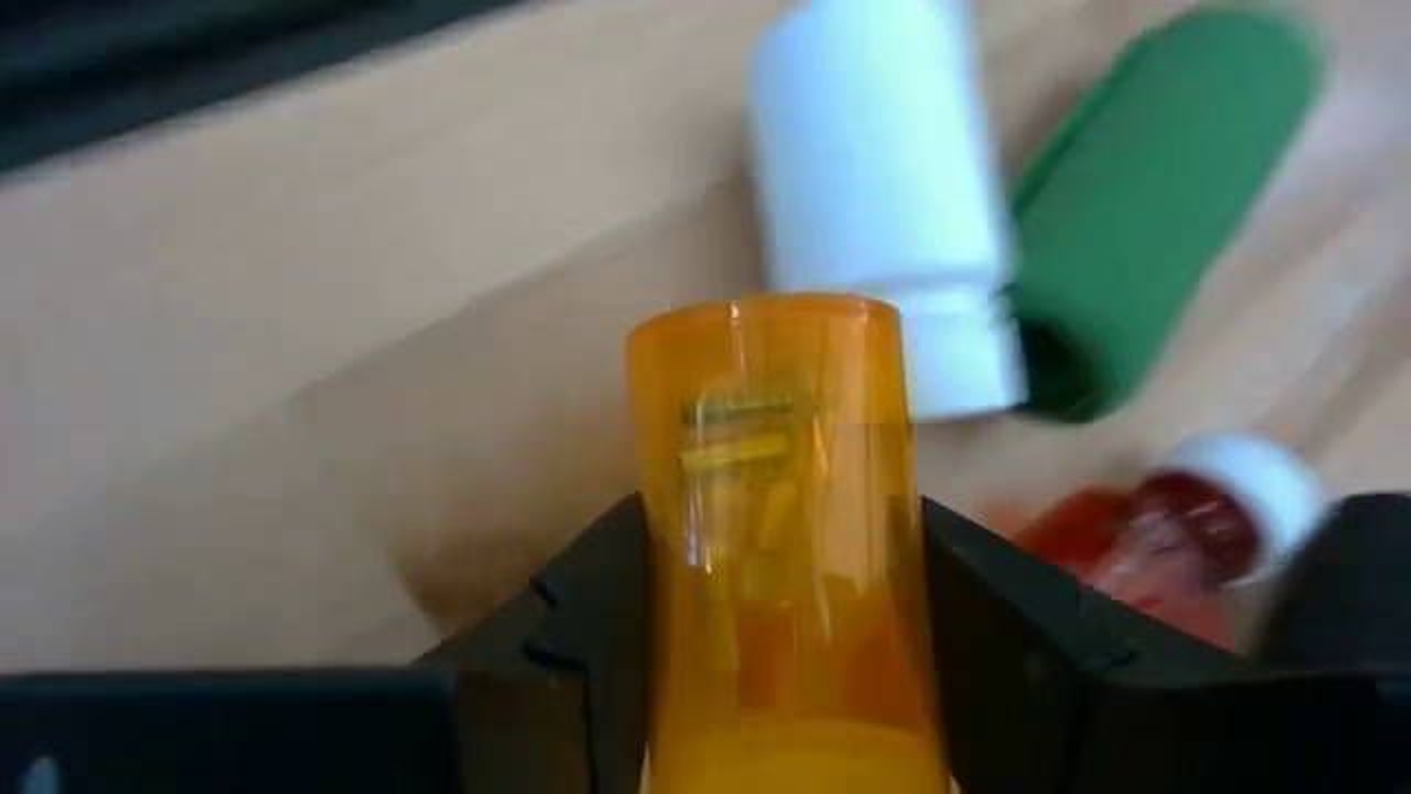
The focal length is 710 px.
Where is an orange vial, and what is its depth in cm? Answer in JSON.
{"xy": [770, 508], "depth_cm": 7.9}
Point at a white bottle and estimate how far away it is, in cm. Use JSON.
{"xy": [885, 179], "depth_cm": 12.1}
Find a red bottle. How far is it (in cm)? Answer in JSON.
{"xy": [1147, 530], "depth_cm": 14.5}
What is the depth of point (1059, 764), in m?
0.06
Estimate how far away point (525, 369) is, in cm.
13.3
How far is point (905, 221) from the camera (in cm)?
12.1
